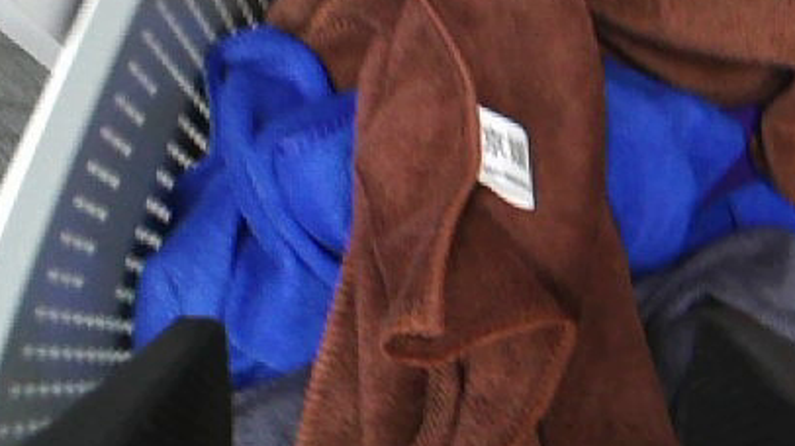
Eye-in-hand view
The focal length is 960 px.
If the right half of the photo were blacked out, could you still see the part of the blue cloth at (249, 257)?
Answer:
yes
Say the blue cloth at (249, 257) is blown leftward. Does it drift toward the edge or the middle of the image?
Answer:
the edge
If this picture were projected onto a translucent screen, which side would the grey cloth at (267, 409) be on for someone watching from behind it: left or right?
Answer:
right
